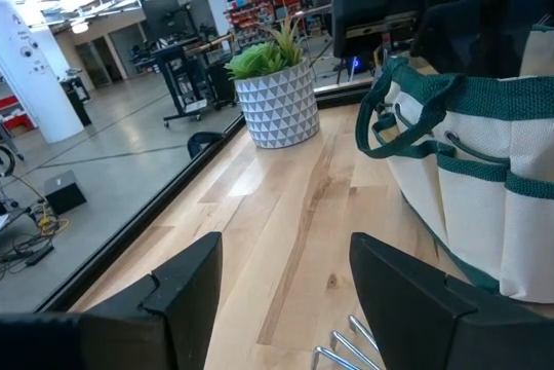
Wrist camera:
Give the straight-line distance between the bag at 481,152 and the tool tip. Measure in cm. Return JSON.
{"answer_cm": 13.8}
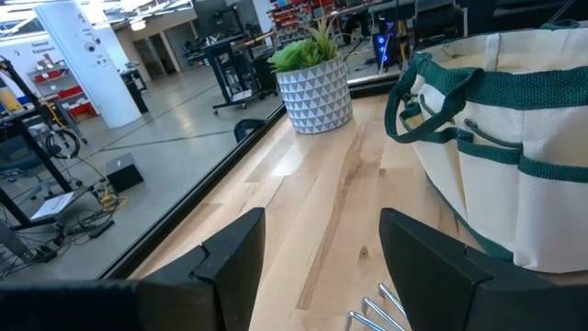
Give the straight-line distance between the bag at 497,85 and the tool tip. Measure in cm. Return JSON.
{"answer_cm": 13.7}
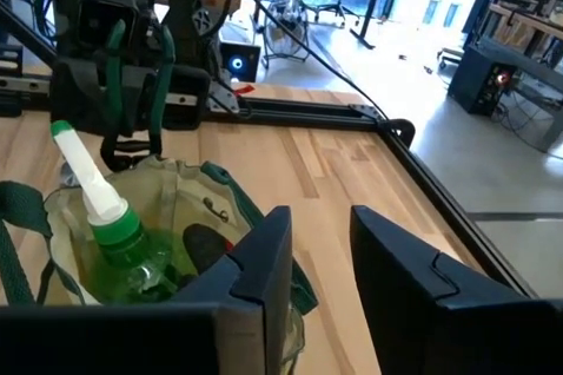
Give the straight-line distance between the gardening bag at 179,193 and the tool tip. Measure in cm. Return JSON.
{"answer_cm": 20.6}
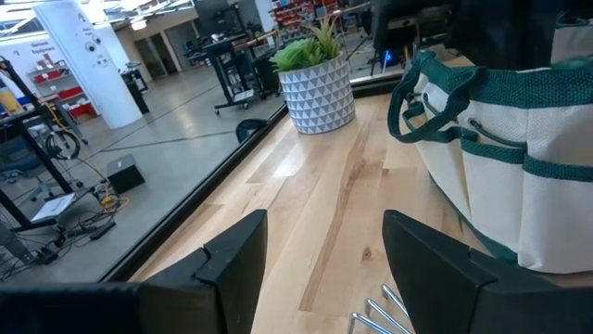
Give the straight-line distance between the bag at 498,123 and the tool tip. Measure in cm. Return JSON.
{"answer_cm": 13.7}
